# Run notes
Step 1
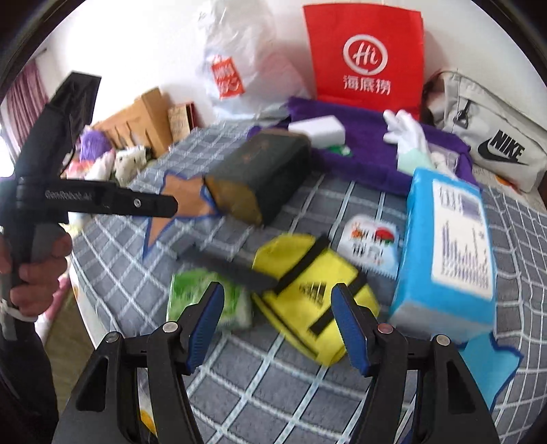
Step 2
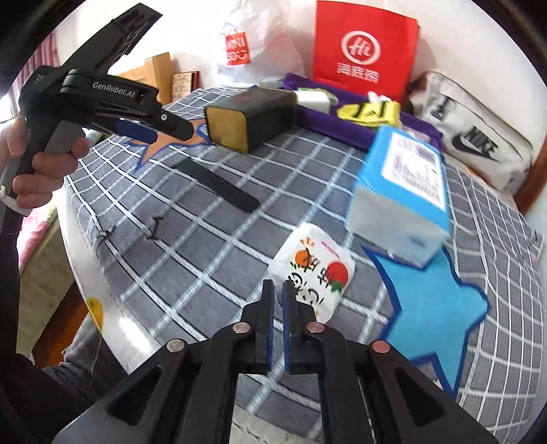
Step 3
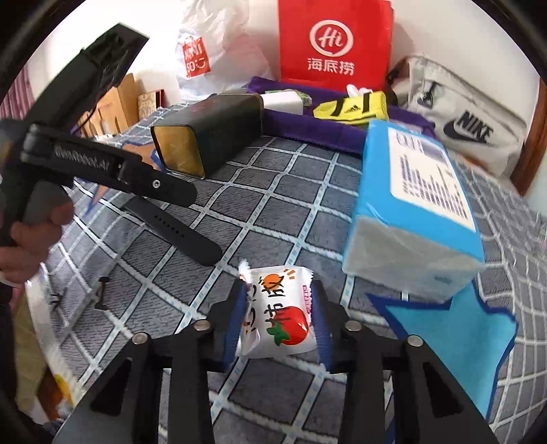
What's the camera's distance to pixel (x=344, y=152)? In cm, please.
24.0 cm
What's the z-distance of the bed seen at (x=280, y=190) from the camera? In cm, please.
18.9 cm
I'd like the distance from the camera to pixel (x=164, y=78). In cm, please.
56.9 cm
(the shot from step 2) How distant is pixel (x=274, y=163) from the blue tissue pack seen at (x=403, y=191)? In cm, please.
15.7 cm
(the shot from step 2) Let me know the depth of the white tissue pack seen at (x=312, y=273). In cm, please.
13.3 cm
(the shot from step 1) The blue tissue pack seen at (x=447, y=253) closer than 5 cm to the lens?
Nope
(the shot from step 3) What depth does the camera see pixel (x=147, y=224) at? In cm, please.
16.3 cm
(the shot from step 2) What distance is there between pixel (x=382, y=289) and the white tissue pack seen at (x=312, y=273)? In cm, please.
6.8 cm
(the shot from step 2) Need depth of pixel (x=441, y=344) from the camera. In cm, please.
11.6 cm
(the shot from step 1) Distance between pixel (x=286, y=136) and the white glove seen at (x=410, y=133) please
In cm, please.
19.4 cm
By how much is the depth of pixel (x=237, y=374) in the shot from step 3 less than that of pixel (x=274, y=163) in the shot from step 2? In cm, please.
15.4 cm
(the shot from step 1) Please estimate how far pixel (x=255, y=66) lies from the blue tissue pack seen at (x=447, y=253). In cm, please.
42.0 cm
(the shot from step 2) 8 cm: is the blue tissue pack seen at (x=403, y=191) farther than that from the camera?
Yep
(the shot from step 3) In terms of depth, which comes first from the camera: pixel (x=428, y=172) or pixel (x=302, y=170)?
Pixel (x=428, y=172)
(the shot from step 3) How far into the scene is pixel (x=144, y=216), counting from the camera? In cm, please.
17.0 cm
